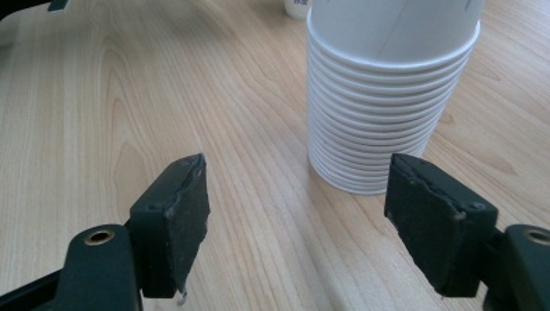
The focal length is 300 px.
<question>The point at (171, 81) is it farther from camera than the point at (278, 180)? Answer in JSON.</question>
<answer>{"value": true}</answer>
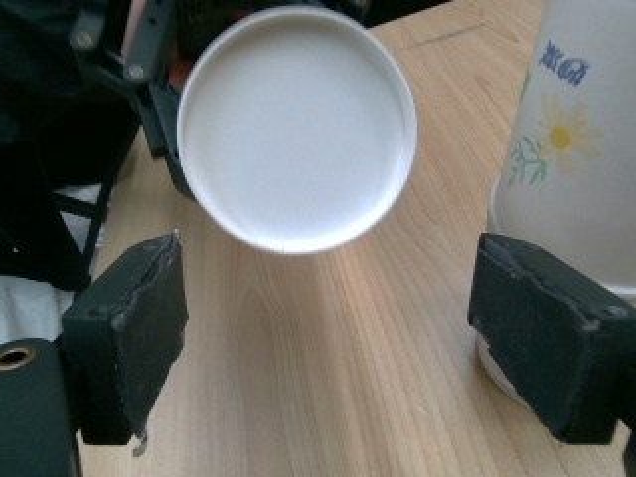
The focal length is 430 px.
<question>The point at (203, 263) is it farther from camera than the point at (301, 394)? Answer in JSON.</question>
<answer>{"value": true}</answer>
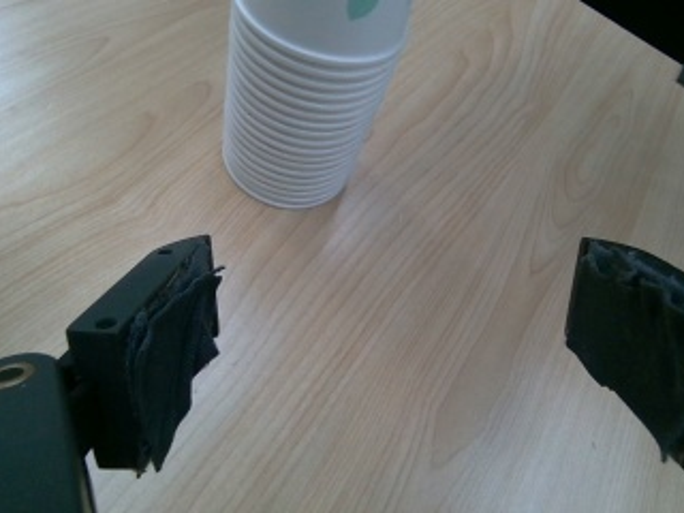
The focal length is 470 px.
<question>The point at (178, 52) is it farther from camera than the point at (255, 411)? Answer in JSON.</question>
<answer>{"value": true}</answer>
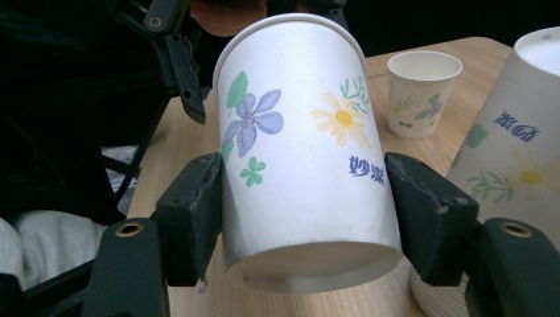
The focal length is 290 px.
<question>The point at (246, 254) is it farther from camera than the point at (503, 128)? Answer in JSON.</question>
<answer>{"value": false}</answer>
